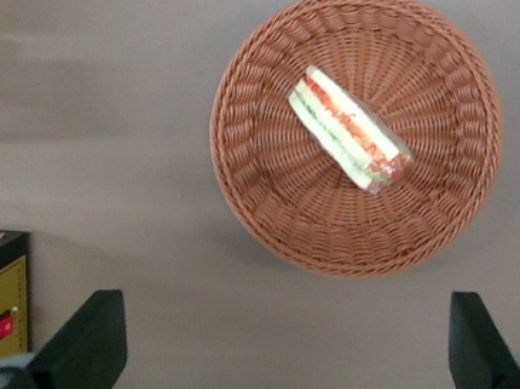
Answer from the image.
Query: Point to the round reddish-brown wicker basket, then give the depth in centimetres.
Result: (260,157), 59.9 centimeters
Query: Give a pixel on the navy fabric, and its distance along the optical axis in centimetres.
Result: This photo doesn't show any navy fabric.
